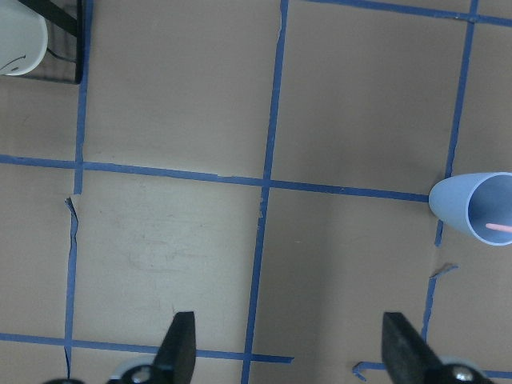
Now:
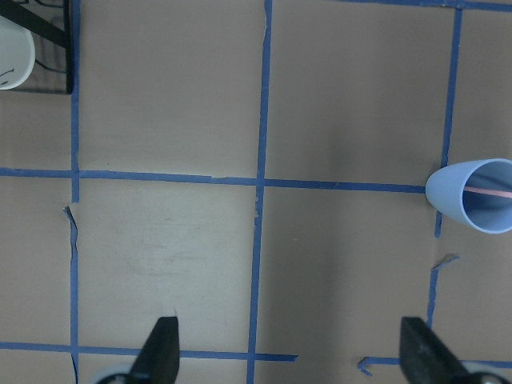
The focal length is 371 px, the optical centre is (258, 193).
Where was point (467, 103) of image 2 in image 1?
[474, 116]
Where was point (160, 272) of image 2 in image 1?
[160, 268]
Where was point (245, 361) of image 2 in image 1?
[240, 361]
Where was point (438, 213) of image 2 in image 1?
[439, 222]
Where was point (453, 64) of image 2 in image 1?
[462, 76]
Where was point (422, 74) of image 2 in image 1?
[431, 84]
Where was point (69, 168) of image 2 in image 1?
[73, 159]
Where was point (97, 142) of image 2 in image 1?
[103, 133]
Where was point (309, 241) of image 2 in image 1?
[311, 244]
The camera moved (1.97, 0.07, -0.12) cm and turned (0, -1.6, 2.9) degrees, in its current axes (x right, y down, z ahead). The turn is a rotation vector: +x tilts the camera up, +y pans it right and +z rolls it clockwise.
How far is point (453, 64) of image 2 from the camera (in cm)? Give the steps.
In image 1: (462, 76)
Lens distortion: small
Without the rotation = (462, 76) rotated by (0, 1.6, -2.9) degrees = (469, 64)
Shift in x = 469 − 453 = 16 px
Pixels from centre = 469 − 258 = 211 px
Depth = (focal length × move right − pixels from centre × move ahead) / shift = (371 × 1.97 − 211 × (-0.12)) / 16 = (730.87 − (-25.32)) / 16 = 756.19 / 16 = 47.3 cm
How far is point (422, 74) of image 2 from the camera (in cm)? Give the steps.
In image 1: (431, 84)
Lens distortion: small
Without the rotation = (431, 84) rotated by (0, 1.6, -2.9) degrees = (438, 74)
Shift in x = 438 − 422 = 16 px
Pixels from centre = 438 − 258 = 180 px
Depth = (focal length × move right − pixels from centre × move ahead) / shift = (371 × 1.97 − 180 × (-0.12)) / 16 = (730.87 − (-21.6)) / 16 = 752.47 / 16 = 47.0 cm
